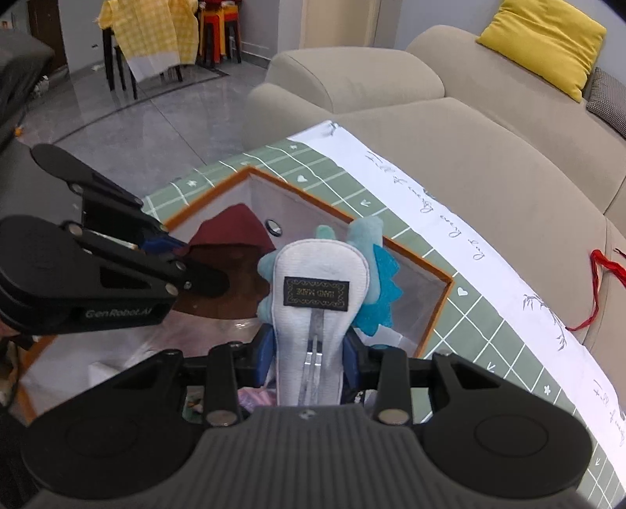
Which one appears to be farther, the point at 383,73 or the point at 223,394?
the point at 383,73

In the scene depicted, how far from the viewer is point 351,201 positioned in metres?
0.425

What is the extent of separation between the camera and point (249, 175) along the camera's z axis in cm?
27.5

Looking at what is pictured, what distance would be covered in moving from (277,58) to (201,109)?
98.4cm

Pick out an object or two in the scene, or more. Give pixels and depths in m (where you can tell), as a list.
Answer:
- plush toy (379, 287): 0.140 m
- cloth (235, 231)
- box (438, 274): 0.215 m
- yellow cushion (544, 43)

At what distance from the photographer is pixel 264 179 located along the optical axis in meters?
0.270

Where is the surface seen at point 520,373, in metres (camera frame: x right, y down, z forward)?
(0.264, 0.137, 0.277)

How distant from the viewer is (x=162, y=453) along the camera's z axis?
42 millimetres

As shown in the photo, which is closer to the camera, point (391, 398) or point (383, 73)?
point (391, 398)

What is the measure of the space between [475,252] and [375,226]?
1.046ft

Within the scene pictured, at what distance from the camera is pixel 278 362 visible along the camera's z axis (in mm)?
124

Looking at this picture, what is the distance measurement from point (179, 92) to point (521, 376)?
7.382 feet

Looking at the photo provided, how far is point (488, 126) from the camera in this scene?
716 mm

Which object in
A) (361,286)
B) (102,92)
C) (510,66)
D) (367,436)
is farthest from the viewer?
(102,92)

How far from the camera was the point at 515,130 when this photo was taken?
744 mm

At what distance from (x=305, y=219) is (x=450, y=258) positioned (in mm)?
227

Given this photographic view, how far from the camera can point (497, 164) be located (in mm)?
565

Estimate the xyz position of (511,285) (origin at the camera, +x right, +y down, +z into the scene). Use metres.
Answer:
(0.299, 0.032, 0.357)
